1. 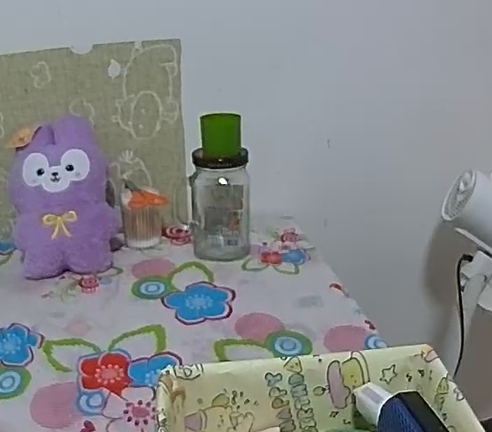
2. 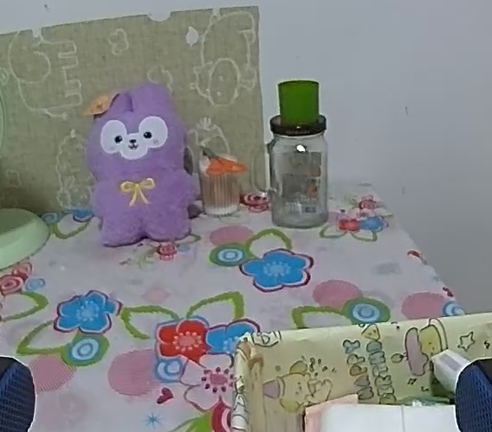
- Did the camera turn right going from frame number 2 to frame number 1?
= yes
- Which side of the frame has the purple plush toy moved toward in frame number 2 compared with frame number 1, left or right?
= right
